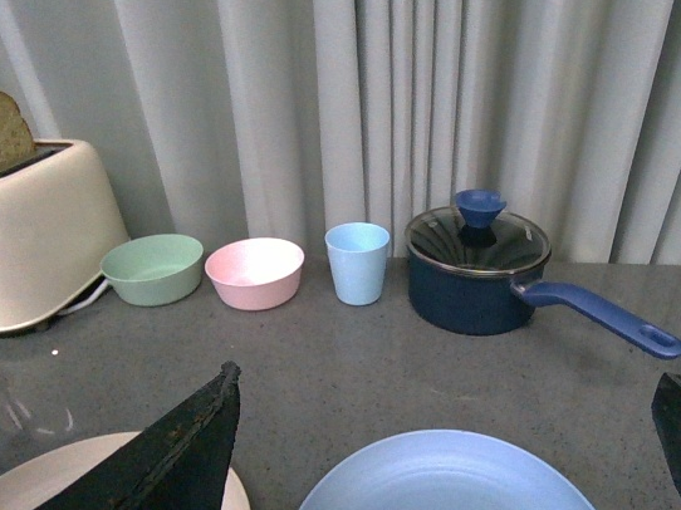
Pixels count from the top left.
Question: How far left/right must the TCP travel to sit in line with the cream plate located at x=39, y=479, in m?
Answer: About 0.275 m left.

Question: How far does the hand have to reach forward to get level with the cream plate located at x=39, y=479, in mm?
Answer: 164 mm from the fingertips.

